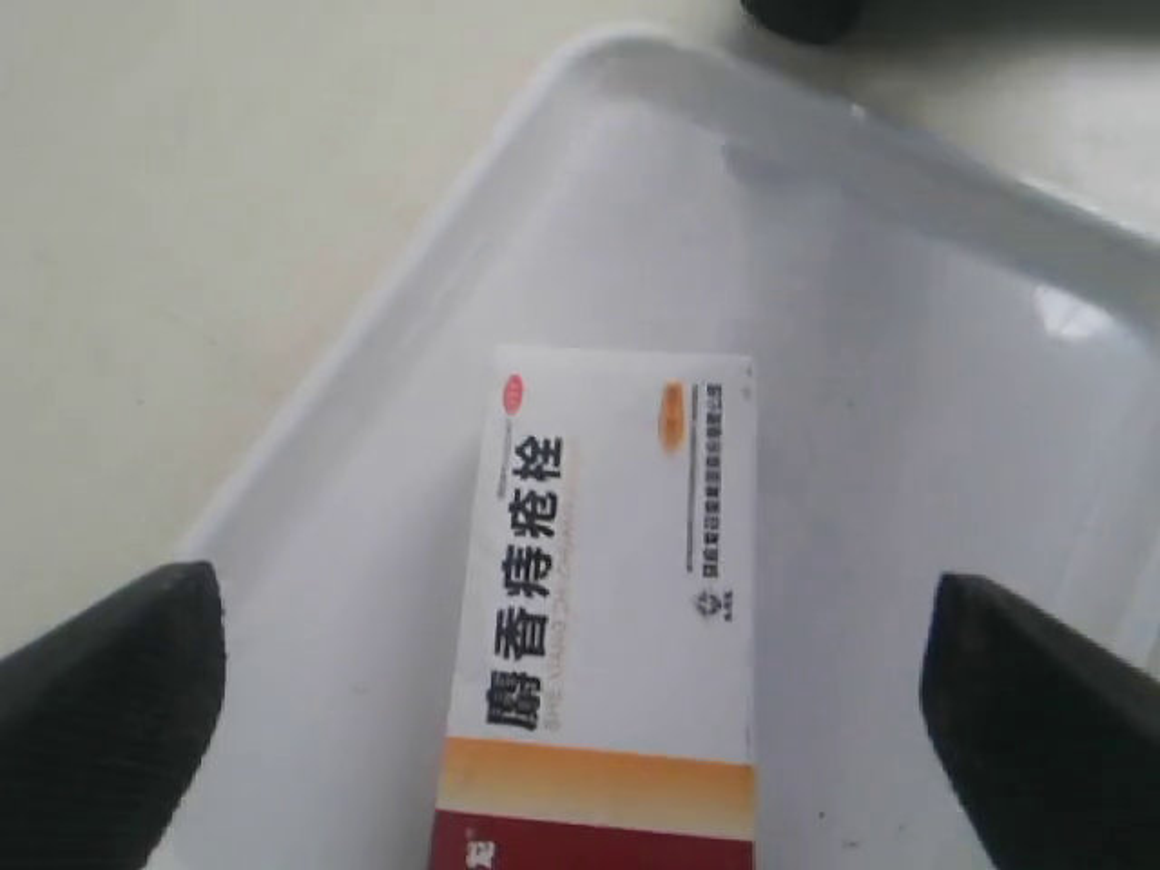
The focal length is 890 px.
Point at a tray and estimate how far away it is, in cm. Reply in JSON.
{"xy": [945, 325], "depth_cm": 23.1}
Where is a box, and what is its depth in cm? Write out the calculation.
Location: (599, 751)
Opposite edges: (463, 609), (751, 609)
Apparent size = 751 − 463 = 288 px
True size ≈ 5.6 cm
Depth = focal length × true size / apparent size = 890 × 5.6 / 288 = 17.3 cm
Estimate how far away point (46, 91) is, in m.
0.278
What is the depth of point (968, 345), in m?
0.229
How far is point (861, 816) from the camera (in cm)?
18.9
